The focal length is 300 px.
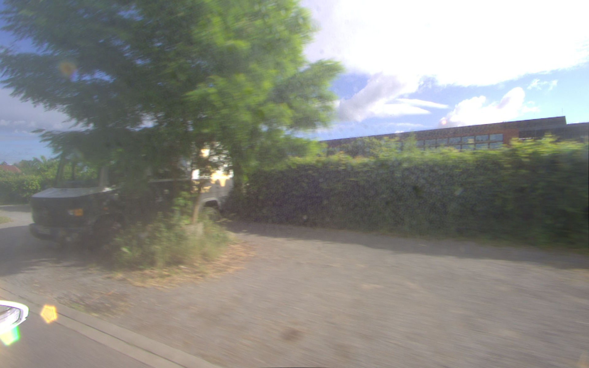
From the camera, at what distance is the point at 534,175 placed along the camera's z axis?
7057 mm

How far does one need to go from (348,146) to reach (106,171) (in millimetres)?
27665

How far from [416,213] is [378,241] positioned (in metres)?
2.07

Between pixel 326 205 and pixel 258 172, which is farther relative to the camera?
pixel 258 172

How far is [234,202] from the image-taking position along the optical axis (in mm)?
10565

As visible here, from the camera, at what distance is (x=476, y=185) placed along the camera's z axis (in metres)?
7.60

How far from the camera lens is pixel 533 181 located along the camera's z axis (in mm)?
7052

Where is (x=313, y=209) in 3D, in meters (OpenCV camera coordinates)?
(0.63, 0.65, 10.07)

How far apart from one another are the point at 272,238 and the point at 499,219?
18.5 feet

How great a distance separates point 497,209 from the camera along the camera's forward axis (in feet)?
27.1

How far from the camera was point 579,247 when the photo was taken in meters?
6.13

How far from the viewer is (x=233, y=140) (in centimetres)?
576

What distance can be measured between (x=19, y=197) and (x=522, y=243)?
3240 cm

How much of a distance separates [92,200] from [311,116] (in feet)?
16.2

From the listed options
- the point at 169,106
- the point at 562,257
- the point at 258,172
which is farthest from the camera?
the point at 258,172

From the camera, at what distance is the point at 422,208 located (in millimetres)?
8242

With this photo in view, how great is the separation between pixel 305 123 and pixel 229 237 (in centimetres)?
292

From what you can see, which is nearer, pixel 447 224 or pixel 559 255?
pixel 559 255

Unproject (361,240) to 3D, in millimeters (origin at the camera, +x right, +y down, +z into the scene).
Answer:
(1518, 1131, 6904)

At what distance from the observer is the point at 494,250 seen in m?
5.96

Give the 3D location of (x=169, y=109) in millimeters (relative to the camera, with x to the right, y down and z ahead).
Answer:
(-2121, -1299, 5099)

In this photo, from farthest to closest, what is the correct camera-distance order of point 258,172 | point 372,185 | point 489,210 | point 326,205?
point 258,172
point 326,205
point 372,185
point 489,210

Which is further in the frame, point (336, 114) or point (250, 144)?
point (250, 144)
